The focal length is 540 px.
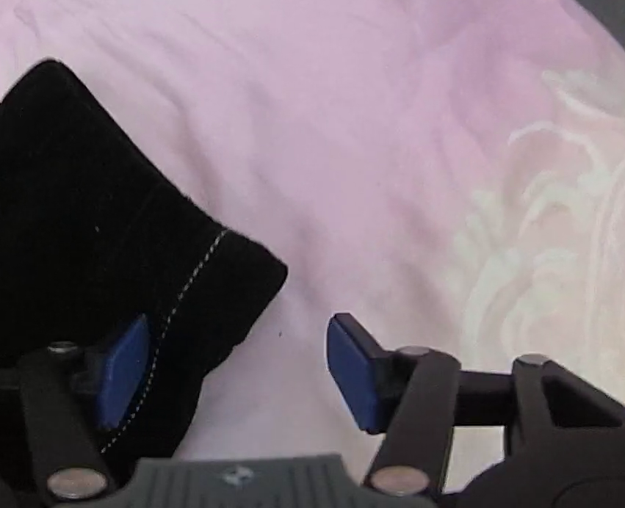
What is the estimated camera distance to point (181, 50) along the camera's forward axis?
21.5 cm

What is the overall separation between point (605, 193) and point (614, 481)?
0.599ft

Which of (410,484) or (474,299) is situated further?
(474,299)

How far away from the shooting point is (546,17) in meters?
0.284

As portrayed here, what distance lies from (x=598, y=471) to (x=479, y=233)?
149mm

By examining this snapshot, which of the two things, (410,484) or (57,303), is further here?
(57,303)

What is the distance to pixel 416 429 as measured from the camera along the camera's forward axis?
7.4 cm

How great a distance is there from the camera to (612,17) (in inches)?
43.64

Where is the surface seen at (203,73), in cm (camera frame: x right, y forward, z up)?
(-4.3, 21.2, 7.3)

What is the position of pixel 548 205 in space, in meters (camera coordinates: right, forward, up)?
(0.095, 0.207, 0.017)

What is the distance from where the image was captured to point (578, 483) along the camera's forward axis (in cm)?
5.8

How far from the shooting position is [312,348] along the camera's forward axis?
19.2 cm

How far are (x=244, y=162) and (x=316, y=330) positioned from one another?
67 millimetres

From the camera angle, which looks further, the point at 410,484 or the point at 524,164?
the point at 524,164

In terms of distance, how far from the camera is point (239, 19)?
0.716ft

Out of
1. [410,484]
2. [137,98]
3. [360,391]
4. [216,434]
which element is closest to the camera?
[410,484]

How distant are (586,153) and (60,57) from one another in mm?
237

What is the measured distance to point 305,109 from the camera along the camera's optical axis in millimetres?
207

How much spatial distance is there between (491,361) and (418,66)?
120mm

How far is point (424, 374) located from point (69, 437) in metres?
0.058

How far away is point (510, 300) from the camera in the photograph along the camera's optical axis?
0.196 m

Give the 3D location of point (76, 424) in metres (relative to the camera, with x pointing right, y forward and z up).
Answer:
(-0.032, 0.070, -0.025)

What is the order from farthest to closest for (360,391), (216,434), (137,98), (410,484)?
1. (137,98)
2. (216,434)
3. (360,391)
4. (410,484)
